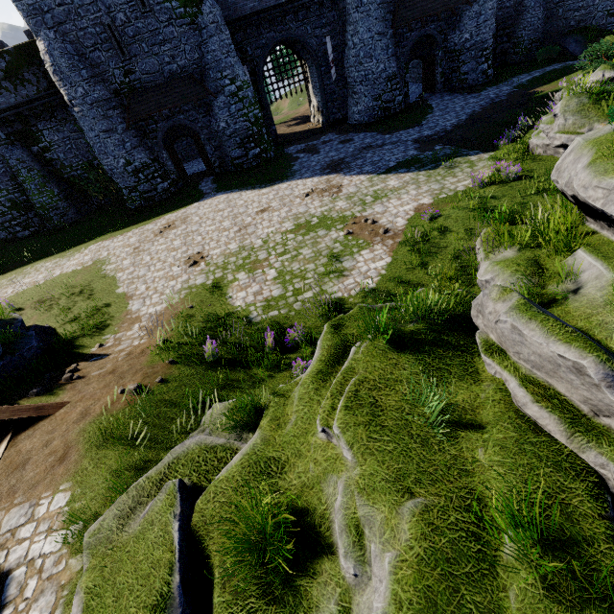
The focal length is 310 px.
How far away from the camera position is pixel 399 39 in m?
23.0

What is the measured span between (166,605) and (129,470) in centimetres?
272

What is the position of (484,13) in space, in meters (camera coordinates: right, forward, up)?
(13.16, 22.83, 21.79)

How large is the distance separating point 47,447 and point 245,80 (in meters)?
24.3

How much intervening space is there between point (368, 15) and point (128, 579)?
29.8 m

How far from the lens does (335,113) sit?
90.7 ft

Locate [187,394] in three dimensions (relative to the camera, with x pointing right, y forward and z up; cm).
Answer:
(-290, 745, -213)

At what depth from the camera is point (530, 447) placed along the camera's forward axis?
346cm

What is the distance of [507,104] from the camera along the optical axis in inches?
790

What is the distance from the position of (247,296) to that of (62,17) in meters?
20.7

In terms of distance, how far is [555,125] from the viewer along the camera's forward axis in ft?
35.7

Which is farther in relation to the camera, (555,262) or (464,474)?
(555,262)

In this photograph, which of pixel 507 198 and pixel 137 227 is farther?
pixel 137 227

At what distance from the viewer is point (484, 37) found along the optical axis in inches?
933

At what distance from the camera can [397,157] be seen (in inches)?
673

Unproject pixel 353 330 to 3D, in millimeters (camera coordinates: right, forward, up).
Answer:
(974, 6430, -492)

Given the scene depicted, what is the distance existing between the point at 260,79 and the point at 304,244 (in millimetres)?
19438

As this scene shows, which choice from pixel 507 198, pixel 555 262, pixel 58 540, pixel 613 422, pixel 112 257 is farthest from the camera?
pixel 112 257

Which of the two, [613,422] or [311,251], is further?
[311,251]

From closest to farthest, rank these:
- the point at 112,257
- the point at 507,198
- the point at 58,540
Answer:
the point at 58,540
the point at 507,198
the point at 112,257

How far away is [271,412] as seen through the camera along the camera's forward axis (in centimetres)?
529

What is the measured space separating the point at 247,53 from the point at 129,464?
28372 millimetres

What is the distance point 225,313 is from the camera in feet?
35.5
